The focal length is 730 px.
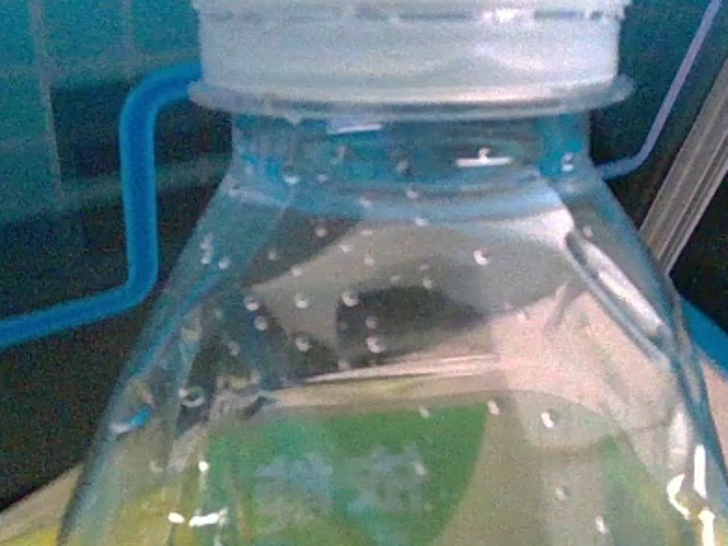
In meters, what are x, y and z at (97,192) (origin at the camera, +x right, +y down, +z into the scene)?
(-0.136, -0.042, 0.382)

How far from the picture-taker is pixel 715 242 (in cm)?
72.6

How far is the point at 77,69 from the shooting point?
33.5 centimetres

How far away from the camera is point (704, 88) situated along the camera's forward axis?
0.64 metres

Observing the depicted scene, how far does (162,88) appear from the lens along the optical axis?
0.36 meters

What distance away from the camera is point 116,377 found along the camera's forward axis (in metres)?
0.47

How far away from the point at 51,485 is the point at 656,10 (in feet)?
1.81

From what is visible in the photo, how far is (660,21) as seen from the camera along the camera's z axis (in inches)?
21.33

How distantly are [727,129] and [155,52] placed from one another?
546 millimetres

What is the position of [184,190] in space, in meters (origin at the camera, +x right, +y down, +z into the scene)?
(-0.099, -0.046, 0.410)

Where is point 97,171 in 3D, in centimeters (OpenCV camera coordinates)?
(-13.3, -5.1, 37.4)

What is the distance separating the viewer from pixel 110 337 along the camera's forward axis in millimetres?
450

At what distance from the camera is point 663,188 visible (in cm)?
71.7

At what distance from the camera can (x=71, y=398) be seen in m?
0.47
